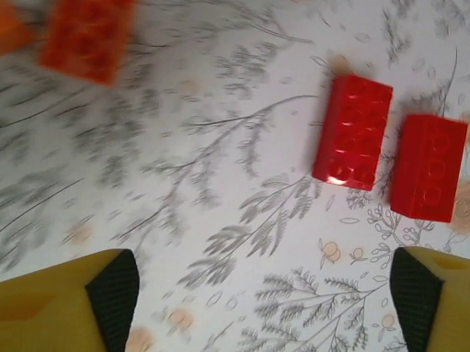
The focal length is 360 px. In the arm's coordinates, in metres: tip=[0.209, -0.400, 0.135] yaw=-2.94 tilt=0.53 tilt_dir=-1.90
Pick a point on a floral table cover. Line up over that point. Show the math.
Floral table cover: at (181, 164)
Where the gripper would land: (205, 194)
Offset right in the image ≈ -0.014 m
Offset up in the image ≈ 0.017 m
Image right, in the arm's axes = (cos(yaw), sin(yaw)) = (cos(-2.94), sin(-2.94)) = (-0.980, -0.200)
Image up, in the arm's axes = (-sin(yaw), cos(yaw)) = (0.200, -0.980)
Move = offset right * image right + offset up * image up = -0.014 * (-0.980, -0.200) + 0.017 * (0.200, -0.980) = (0.017, -0.014) m
Goal = tip + move = (0.209, -0.400) + (0.017, -0.014) = (0.226, -0.414) m
Distance to move = sqrt(0.017^2 + (-0.014)^2) = 0.022 m
Lined up before the move (within 0.02 m)? 0.022 >= 0.02, so no
